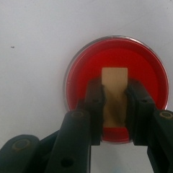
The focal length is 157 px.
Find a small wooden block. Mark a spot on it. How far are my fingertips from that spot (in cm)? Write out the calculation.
Where the fingertips would meet: at (112, 95), depth ~ 11.2 cm
Small wooden block: at (114, 81), depth ~ 9.2 cm
Forward = object depth - fingertip depth = 9.2 - 11.2 = -2.0 cm
Right of the fingertips ~ 0.0 cm
Down from the fingertips ~ -0.9 cm
Distance = sqrt(forward**2 + right**2 + down**2) = sqrt((-2.0)**2 + 0.0**2 + (-0.9)**2) = 2.2 cm
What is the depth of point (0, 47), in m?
0.120
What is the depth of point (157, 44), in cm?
13.2
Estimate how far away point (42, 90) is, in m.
0.123
